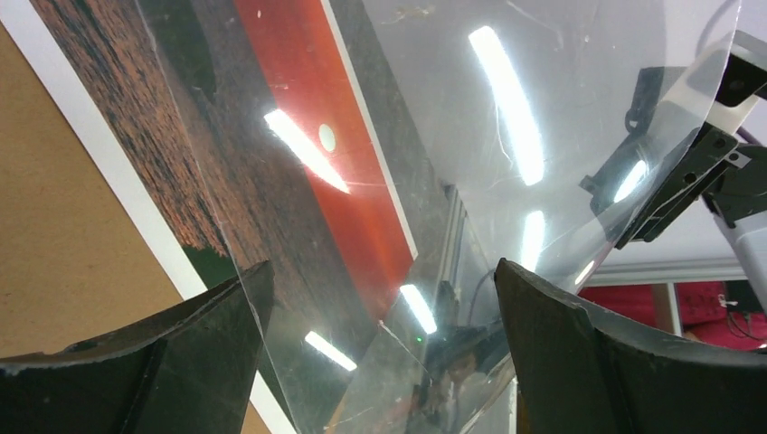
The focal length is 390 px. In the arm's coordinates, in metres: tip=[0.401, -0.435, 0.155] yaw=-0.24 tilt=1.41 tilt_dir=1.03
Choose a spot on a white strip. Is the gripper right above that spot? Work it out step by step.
White strip: at (168, 248)
Going straight down, the gripper lands at: (164, 295)
Offset right in the image: about -0.004 m
Offset up in the image: about 0.026 m
Image right, in the arm's axes = (cos(yaw), sin(yaw)) = (cos(-0.24), sin(-0.24)) = (0.971, -0.238)
Image up, in the arm's axes = (-sin(yaw), cos(yaw)) = (0.238, 0.971)
Move = offset right * image right + offset up * image up = -0.004 * (0.971, -0.238) + 0.026 * (0.238, 0.971) = (0.002, 0.026) m
Goal = tip + move = (0.401, -0.435) + (0.002, 0.026) = (0.403, -0.409) m
Distance to move = sqrt(0.002^2 + 0.026^2) = 0.026 m
Lined up (within 0.02 m)? 0.026 >= 0.02, so no
